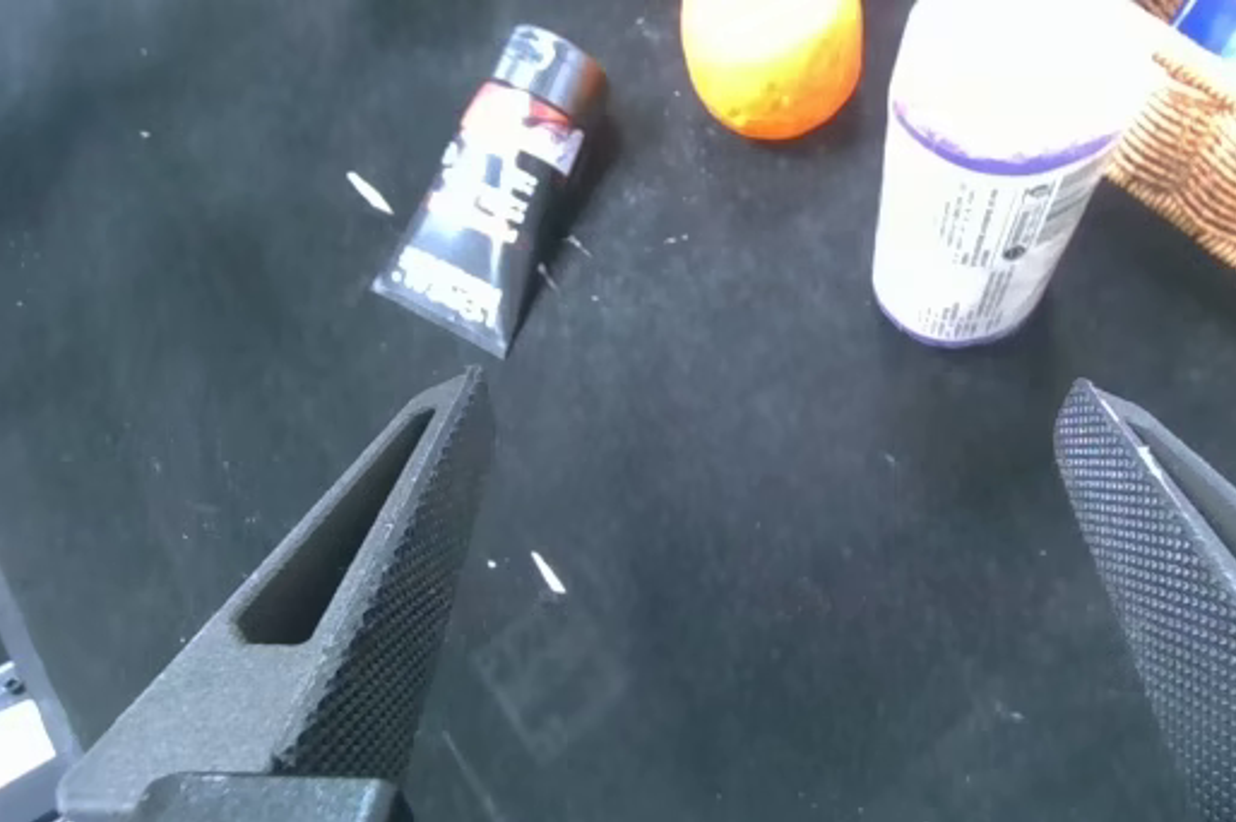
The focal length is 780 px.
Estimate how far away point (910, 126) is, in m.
0.207
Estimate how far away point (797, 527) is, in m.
0.287
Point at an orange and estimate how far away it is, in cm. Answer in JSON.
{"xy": [773, 49], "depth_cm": 28.4}
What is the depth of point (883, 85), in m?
0.339
